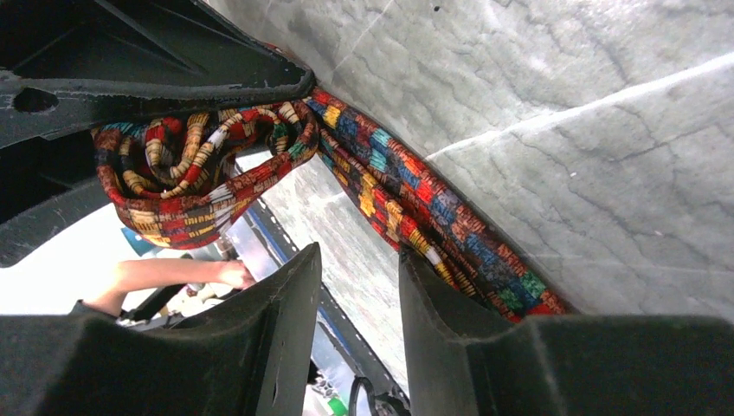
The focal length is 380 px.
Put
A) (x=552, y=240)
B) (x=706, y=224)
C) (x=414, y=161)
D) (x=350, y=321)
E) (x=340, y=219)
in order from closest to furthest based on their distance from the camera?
(x=706, y=224) → (x=552, y=240) → (x=414, y=161) → (x=340, y=219) → (x=350, y=321)

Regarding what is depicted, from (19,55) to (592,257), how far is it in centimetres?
16.7

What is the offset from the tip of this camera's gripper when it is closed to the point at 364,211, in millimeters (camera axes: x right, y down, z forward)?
(2, -17, 1)

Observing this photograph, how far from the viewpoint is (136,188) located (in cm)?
12.5

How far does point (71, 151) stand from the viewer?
136mm

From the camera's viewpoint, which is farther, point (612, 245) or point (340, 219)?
point (340, 219)

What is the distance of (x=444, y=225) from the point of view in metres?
0.112

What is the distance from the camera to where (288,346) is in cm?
9.0

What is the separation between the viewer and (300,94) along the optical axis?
0.443 ft

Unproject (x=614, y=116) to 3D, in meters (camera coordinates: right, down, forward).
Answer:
(0.042, -0.016, 0.064)

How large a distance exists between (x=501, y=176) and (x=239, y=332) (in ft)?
0.223

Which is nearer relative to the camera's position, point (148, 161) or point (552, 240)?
point (552, 240)

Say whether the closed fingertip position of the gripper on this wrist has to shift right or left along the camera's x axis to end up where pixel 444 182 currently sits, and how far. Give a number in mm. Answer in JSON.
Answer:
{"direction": "right", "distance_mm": 27}

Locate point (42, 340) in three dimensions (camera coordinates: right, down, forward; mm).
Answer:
(-29, 12, 32)

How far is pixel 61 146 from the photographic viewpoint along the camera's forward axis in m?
0.137

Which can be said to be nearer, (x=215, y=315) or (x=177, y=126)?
(x=215, y=315)

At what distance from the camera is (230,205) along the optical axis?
0.418 feet

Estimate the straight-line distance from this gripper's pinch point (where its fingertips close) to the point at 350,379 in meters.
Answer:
0.363

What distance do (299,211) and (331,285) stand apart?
2.80 inches

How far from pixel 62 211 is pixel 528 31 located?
162 millimetres

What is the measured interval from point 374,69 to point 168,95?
0.212 feet

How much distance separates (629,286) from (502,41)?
5.8 cm

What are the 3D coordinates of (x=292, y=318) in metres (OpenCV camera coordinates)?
(-0.020, 0.028, 0.093)

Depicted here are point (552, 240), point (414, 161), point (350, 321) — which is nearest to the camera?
point (552, 240)

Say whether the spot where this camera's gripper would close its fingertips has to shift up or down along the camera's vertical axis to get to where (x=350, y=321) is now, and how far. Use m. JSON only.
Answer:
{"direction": "down", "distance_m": 0.077}

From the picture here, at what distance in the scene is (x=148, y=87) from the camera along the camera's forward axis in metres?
0.113

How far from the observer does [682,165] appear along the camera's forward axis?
60 millimetres
